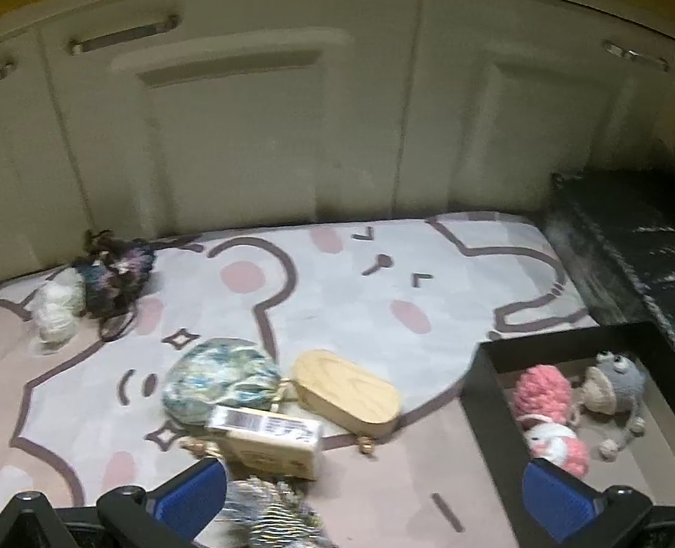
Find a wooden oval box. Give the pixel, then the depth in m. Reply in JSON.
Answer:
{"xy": [348, 394], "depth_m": 0.342}

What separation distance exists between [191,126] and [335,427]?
317mm

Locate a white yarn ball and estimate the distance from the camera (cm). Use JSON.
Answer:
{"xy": [57, 308], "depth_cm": 39.8}

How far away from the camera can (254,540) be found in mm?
253

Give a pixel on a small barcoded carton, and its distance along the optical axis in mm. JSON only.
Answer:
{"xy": [269, 439], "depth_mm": 279}

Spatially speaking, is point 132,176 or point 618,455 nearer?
point 618,455

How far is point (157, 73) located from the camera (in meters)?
0.380

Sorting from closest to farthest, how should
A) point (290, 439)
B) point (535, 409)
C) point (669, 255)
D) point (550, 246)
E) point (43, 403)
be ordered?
1. point (290, 439)
2. point (535, 409)
3. point (43, 403)
4. point (669, 255)
5. point (550, 246)

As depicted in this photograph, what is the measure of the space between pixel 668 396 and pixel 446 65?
388 millimetres

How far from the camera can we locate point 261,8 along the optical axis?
35.7 centimetres

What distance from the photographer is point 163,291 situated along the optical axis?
1.490 ft

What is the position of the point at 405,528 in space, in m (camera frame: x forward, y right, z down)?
(0.282, 0.046, 0.176)

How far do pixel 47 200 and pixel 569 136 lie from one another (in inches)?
24.11

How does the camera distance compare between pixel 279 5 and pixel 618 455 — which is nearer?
pixel 618 455

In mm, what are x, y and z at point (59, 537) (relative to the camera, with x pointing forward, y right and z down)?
(66, -56, 47)

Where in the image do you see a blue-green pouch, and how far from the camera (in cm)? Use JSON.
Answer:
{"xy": [220, 381], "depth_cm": 33.9}

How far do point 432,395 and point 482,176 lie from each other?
0.958ft

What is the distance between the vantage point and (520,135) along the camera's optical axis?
495 mm

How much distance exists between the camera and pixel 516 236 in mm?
535

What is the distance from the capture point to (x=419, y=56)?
41.6 centimetres

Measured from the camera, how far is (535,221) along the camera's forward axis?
567mm

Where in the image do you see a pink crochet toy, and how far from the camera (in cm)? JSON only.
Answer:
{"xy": [544, 394], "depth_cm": 30.8}
